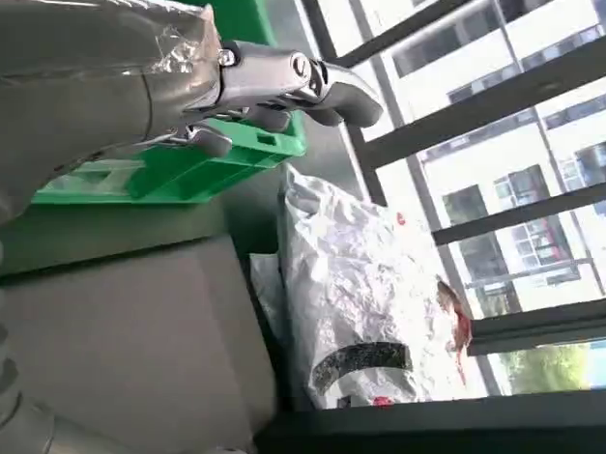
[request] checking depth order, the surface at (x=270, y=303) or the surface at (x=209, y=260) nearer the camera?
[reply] The surface at (x=209, y=260)
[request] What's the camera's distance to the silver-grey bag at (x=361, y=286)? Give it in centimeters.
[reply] ~37.1 cm
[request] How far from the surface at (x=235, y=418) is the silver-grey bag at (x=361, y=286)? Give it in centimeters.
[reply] ~15.7 cm
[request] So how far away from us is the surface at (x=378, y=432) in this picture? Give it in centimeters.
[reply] ~23.5 cm
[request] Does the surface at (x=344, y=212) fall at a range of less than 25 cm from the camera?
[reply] No
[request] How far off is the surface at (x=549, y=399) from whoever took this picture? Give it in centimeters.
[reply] ~21.1 cm
